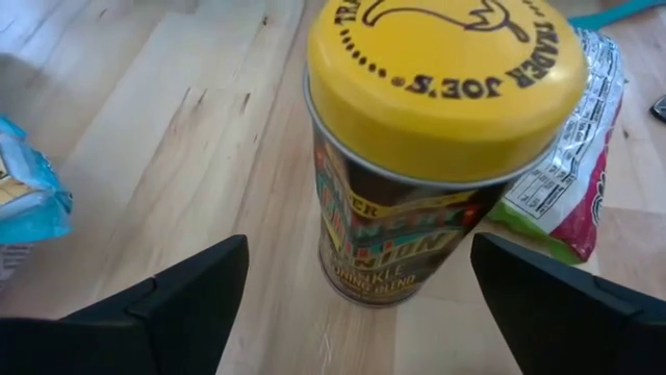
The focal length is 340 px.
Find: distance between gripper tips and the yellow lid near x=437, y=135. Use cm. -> approx 6.7 centimetres
